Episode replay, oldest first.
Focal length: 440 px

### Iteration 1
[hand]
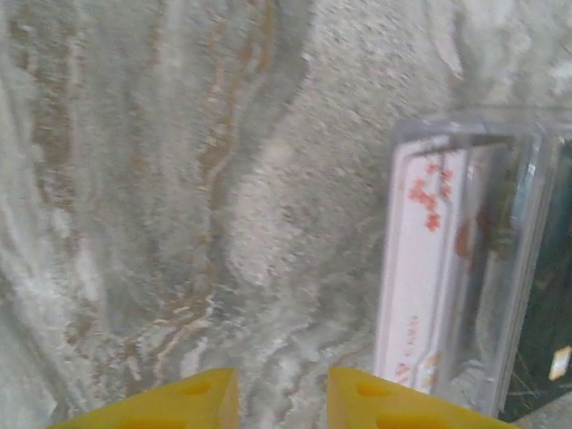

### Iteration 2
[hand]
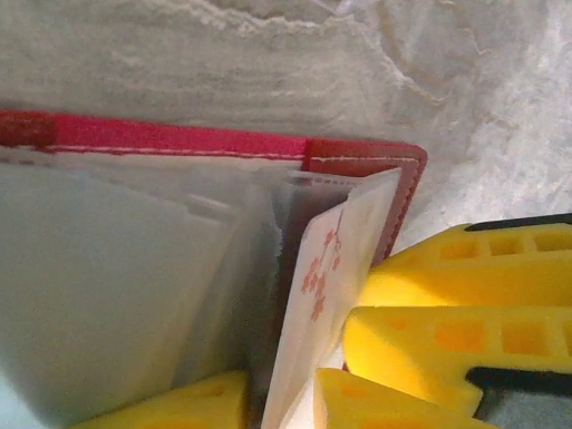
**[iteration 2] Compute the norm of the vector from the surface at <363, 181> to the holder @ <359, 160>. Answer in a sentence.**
The real-world distance between the surface at <363, 181> and the holder @ <359, 160> is approximately 0.005 m.

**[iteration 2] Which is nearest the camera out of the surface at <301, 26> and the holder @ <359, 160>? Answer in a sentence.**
The nearer to the camera, of the surface at <301, 26> and the holder @ <359, 160>, is the surface at <301, 26>.

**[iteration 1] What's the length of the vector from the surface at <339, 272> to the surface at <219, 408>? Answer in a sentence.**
The segment joining the surface at <339, 272> and the surface at <219, 408> has a length of 0.128 m.

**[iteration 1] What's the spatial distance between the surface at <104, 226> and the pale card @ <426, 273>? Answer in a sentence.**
As the crow flies, the surface at <104, 226> to the pale card @ <426, 273> is 0.171 m.

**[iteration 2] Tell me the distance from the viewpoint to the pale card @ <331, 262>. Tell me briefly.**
The camera depth at the pale card @ <331, 262> is 0.095 m.

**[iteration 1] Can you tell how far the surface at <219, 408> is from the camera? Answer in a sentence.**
Relative to the camera, the surface at <219, 408> sits at a depth of 0.070 m.

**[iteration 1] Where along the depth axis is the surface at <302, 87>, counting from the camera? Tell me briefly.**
The depth of the surface at <302, 87> is 0.177 m.

